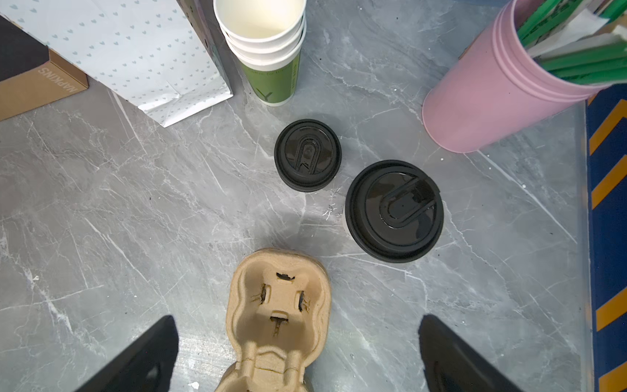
How far is the loose black lid @ (307,155) from where the picture was taken?
Options: 31 cm | 18 cm
-> 31 cm
Need to know the nearer one: pixel (185,264) or the pink holder @ (487,88).
Options: pixel (185,264) | the pink holder @ (487,88)
-> the pink holder @ (487,88)
So how far away from us is the pulp cup carrier @ (278,316) in this picture?
Options: 29 cm | 50 cm | 88 cm
-> 29 cm
Is pixel (144,8) more distant from the camera than 9.1 cm?
Options: No | Yes
-> Yes
dist the pulp cup carrier @ (278,316) to the loose black lid @ (307,155)?
Options: 11 cm | 30 cm | 18 cm | 49 cm
-> 18 cm
